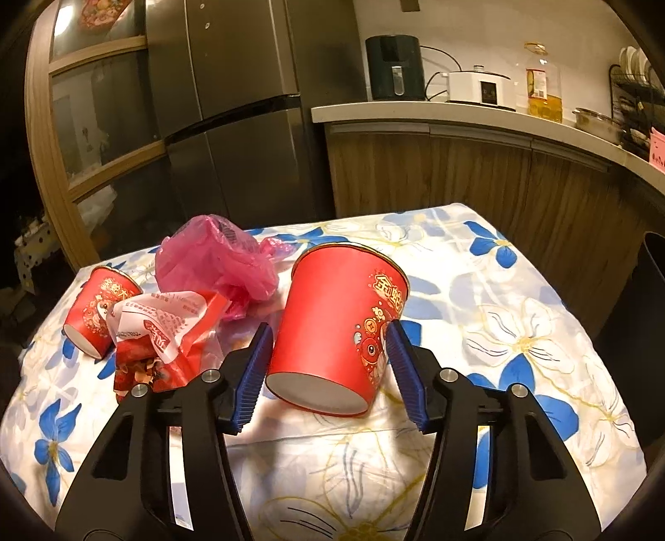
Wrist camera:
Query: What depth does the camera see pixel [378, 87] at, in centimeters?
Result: roughly 76.8 cm
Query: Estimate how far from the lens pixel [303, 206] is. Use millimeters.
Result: roughly 733 mm
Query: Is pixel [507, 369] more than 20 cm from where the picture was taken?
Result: nope
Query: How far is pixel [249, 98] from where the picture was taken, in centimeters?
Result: roughly 56.9 cm
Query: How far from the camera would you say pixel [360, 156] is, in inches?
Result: roughly 27.3 in
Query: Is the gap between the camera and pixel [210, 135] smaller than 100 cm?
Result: yep
